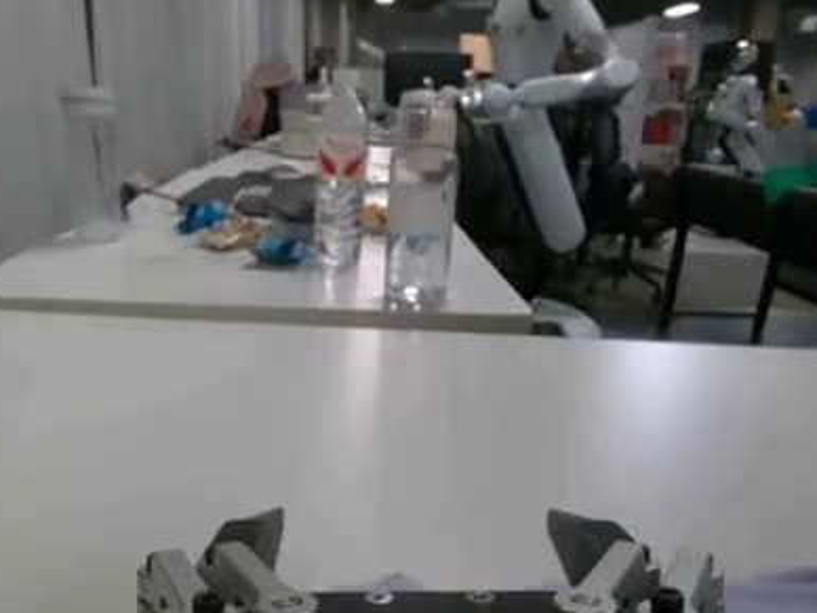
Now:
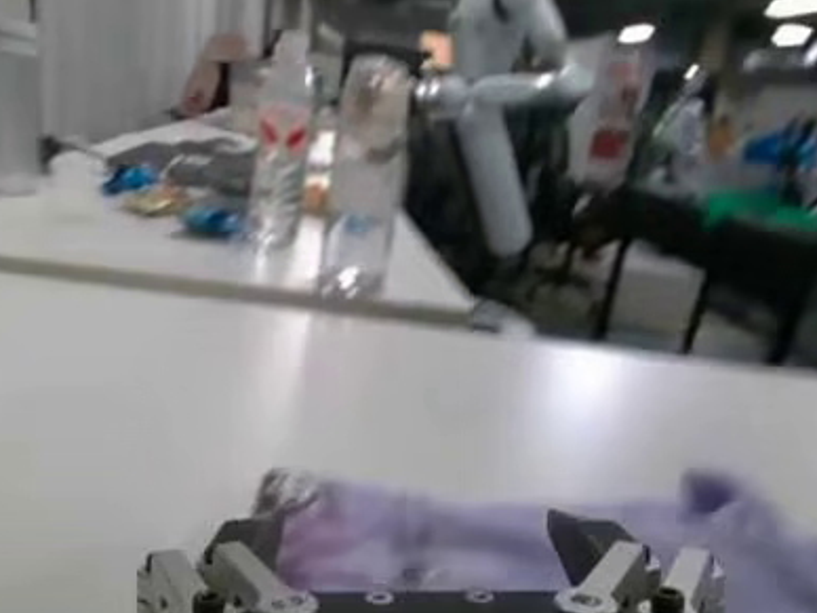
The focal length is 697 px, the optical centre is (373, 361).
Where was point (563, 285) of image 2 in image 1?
[623, 276]
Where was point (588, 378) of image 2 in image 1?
[656, 376]
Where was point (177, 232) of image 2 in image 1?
[250, 264]
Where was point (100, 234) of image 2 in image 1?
[181, 273]
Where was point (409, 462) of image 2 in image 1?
[484, 461]
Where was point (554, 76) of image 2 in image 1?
[598, 71]
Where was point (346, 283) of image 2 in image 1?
[411, 298]
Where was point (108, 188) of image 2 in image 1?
[183, 227]
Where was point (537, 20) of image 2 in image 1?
[576, 15]
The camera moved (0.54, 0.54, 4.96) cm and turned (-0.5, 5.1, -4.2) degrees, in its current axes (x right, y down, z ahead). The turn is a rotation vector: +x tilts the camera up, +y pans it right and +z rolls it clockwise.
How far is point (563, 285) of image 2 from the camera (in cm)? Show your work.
Same point in image 1: (623, 276)
Lens distortion: small
Corrected for the turn = (623, 276) rotated by (0.5, -5.1, 4.2) degrees = (561, 288)
Shift in y = 288 − 285 = 3 px, too small to triangulate
Depth ≈ 418.4 cm
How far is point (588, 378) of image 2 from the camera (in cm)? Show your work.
Same point in image 1: (656, 376)
Lens distortion: small
Corrected for the turn = (656, 376) rotated by (0.5, -5.1, 4.2) degrees = (585, 387)
Shift in y = 387 − 378 = 9 px, too small to triangulate
Depth ≈ 55.0 cm
